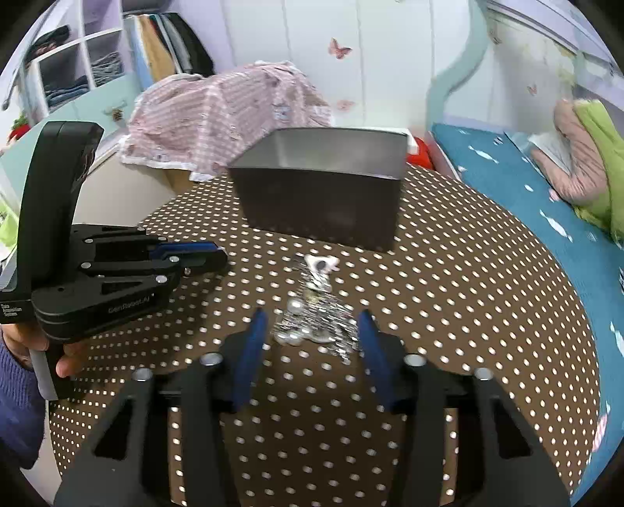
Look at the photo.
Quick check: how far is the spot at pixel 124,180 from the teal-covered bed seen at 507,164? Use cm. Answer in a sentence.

In the real scene, the spot at pixel 124,180 and the teal-covered bed seen at 507,164 are separated by 166.3 cm, point to point.

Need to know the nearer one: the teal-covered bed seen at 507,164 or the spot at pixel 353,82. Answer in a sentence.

Depth-wise, of the teal-covered bed seen at 507,164 and the spot at pixel 353,82, the nearer is the teal-covered bed seen at 507,164.

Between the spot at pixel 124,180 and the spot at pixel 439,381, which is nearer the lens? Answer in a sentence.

Checking the spot at pixel 439,381 against the spot at pixel 124,180, the one with less depth is the spot at pixel 439,381.

